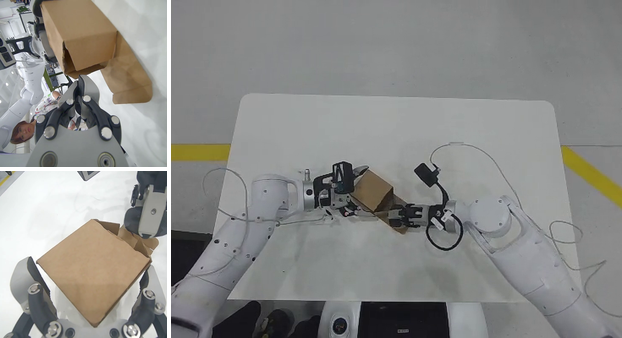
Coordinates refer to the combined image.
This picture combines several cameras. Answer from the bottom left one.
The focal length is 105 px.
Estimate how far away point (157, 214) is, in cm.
11.1
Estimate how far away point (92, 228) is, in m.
0.120
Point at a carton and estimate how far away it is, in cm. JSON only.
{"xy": [93, 267], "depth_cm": 9.7}
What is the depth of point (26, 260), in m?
0.100
